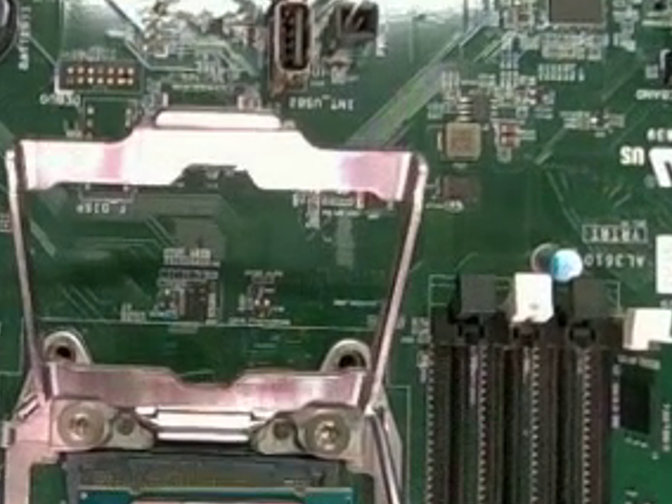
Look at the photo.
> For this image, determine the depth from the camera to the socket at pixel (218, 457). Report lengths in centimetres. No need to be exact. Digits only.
16
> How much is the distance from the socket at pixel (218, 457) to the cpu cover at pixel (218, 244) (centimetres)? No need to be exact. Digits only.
4
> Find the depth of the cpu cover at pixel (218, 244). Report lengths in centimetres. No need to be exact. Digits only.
18
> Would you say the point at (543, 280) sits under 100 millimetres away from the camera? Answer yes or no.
no
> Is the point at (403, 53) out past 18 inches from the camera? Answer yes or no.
no
